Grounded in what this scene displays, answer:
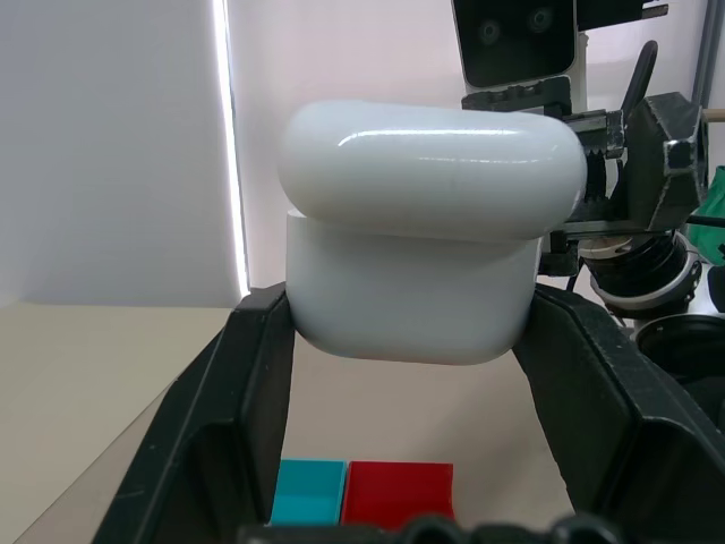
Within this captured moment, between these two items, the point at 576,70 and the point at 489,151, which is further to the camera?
the point at 576,70

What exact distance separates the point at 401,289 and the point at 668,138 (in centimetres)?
6.4

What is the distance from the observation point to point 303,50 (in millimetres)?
872

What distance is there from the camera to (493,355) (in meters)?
0.091

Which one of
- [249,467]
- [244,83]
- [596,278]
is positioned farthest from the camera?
[244,83]

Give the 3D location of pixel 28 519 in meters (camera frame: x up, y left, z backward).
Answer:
(-0.182, 0.248, -0.326)

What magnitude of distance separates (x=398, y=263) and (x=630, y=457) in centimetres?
4.7

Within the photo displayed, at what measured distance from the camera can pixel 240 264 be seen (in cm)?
95.7

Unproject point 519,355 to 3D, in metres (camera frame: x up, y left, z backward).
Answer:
(-0.019, -0.036, -0.103)

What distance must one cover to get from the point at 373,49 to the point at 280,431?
91.6 centimetres

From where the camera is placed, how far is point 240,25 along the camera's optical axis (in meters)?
0.858

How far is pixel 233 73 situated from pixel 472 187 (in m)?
0.936

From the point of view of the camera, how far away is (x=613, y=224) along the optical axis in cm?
13.1

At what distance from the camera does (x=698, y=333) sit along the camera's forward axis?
27.5cm

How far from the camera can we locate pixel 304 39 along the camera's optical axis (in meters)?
0.868

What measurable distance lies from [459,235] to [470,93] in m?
0.112

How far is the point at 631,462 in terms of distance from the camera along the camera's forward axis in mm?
61

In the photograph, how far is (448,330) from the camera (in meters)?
0.089

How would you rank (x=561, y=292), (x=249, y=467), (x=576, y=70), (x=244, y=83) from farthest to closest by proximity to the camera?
(x=244, y=83) → (x=576, y=70) → (x=561, y=292) → (x=249, y=467)

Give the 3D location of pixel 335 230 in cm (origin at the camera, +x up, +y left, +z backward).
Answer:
(0.8, 0.5, -8.3)

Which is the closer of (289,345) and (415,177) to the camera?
(415,177)

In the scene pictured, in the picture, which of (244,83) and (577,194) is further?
(244,83)

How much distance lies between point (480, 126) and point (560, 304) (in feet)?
0.121
